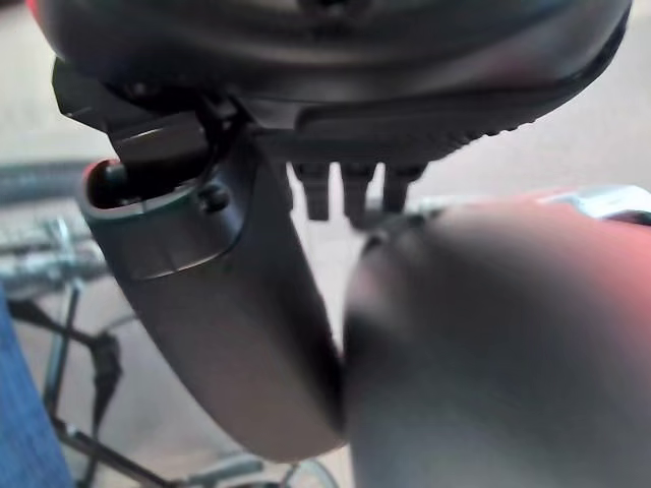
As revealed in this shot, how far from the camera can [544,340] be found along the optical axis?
6.3 cm

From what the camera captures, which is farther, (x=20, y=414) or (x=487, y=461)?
(x=20, y=414)

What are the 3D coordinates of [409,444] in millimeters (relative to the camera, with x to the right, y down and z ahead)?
(19, 42, 68)

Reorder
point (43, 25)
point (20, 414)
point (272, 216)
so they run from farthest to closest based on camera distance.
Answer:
point (20, 414) > point (272, 216) > point (43, 25)

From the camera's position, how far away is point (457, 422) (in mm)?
63

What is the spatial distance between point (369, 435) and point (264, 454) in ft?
0.11

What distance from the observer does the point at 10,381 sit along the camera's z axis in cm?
31.8

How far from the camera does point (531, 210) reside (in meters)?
0.09

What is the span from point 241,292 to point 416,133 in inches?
1.89

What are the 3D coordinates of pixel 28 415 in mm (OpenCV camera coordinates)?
(-321, 175, 328)

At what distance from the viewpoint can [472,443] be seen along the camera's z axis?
60mm

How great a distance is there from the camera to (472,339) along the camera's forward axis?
0.07 meters

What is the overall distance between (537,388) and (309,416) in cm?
5.4

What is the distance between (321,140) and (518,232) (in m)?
0.06

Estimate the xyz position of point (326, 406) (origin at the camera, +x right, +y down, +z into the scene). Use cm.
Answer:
(0.0, 4.1, 8.3)

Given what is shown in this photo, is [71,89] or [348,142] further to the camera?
[348,142]

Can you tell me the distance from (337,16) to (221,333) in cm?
6.0

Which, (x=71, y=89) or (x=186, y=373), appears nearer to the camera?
(x=71, y=89)

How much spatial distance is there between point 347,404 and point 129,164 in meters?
0.08

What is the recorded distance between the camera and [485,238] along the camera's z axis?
84 millimetres

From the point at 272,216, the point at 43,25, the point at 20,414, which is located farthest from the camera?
the point at 20,414

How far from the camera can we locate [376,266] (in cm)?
9.8

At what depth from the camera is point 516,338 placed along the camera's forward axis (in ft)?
0.21
